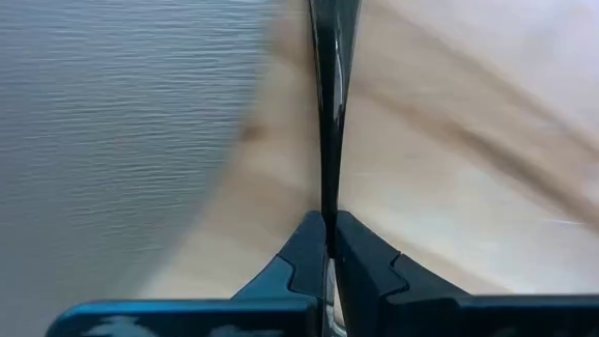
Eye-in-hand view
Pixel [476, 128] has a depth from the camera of 104mm.
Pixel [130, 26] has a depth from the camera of 86mm.
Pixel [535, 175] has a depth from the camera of 111mm.
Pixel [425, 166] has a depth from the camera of 107mm.
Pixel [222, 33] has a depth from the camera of 88mm.
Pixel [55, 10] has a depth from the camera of 84mm.
